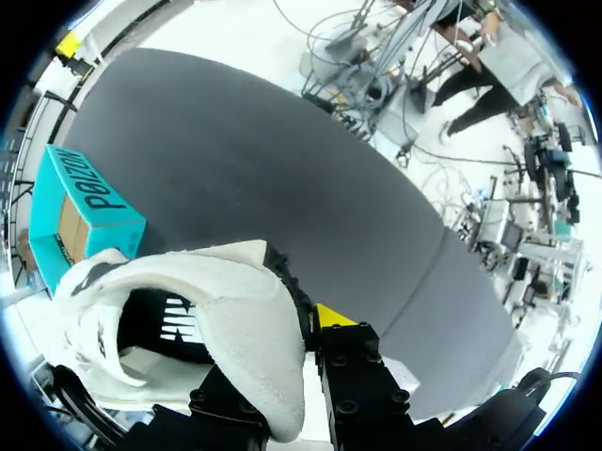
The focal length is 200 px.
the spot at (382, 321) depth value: 38.6cm.
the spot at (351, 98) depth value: 95.0cm.
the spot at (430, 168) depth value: 119.4cm.
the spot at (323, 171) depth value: 34.7cm.
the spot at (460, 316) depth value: 43.1cm.
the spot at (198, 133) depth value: 31.2cm.
